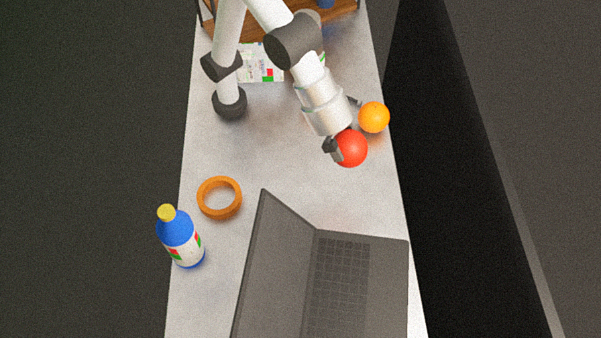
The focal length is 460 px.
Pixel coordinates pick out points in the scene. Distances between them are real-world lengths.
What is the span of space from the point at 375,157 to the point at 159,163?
107.1 centimetres

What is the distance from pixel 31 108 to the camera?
2.05 m

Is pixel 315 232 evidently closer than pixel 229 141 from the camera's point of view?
Yes

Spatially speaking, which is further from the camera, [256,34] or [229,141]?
[256,34]

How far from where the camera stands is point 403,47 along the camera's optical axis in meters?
1.62

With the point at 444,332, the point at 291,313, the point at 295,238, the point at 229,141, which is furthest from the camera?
the point at 444,332

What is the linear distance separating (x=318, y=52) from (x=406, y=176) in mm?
682

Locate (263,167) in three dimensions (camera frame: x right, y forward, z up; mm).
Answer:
(-88, 1122, 2)

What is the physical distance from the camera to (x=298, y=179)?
110.4 cm

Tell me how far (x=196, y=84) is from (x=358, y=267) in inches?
26.15

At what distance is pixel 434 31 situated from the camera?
128.0cm

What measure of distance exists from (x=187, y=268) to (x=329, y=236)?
12.28 inches

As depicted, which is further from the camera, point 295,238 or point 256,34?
point 256,34

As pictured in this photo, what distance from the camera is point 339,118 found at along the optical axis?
0.82m

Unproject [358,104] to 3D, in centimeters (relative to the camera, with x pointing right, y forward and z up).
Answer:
(15.2, 121.2, 16.9)

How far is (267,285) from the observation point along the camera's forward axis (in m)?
0.85

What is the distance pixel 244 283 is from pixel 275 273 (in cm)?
8.8

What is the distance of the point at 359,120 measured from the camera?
1.15m

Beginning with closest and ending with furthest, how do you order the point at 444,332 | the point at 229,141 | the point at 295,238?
the point at 295,238 < the point at 229,141 < the point at 444,332

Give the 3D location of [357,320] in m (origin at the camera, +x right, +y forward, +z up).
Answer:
(0.113, 0.917, -0.299)

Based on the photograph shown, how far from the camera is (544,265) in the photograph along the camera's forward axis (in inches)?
65.05

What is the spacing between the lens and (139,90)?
210.0cm

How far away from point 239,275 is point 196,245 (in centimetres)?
11.9
